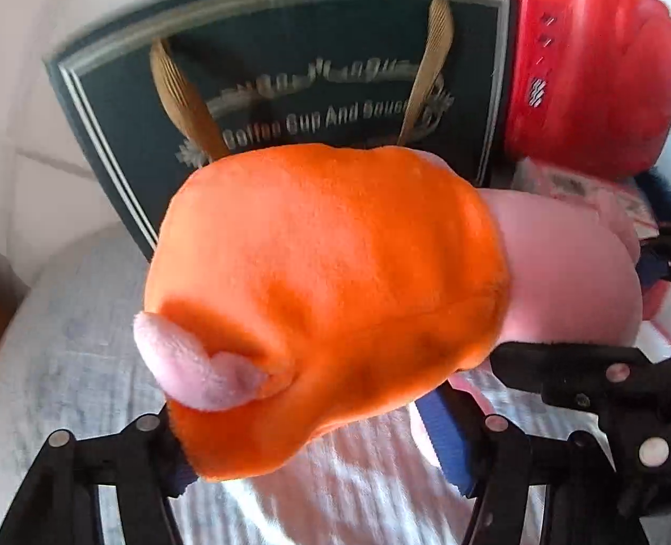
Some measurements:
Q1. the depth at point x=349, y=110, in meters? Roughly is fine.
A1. 0.16 meters

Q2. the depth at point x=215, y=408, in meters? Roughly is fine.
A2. 0.07 meters

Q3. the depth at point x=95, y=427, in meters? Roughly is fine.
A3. 0.14 meters

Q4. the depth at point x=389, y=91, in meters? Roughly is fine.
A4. 0.16 meters

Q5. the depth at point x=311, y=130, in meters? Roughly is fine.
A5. 0.16 meters

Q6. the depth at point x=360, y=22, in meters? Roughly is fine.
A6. 0.12 meters

